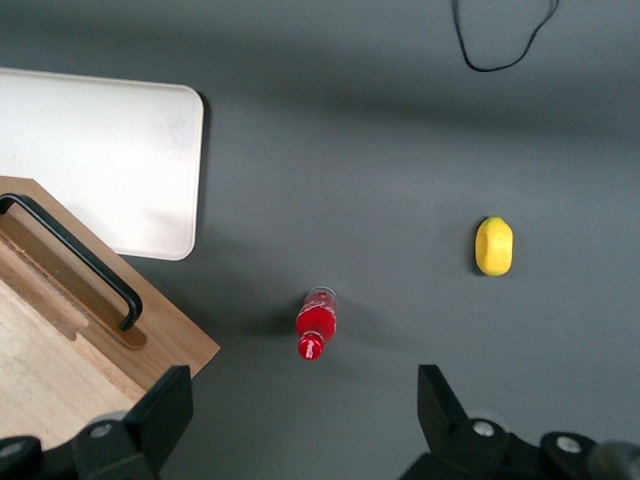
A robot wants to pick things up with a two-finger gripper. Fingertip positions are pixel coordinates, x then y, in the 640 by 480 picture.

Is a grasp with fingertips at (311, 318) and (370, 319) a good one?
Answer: No

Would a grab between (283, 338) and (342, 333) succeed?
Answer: Yes

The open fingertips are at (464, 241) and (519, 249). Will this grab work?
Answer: Yes

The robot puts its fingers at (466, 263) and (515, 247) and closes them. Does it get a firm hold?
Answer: Yes

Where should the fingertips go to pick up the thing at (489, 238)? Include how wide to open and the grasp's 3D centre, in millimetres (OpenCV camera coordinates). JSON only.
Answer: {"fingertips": [[469, 227], [515, 265]], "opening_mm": 89, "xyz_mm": [248, 9, 566]}

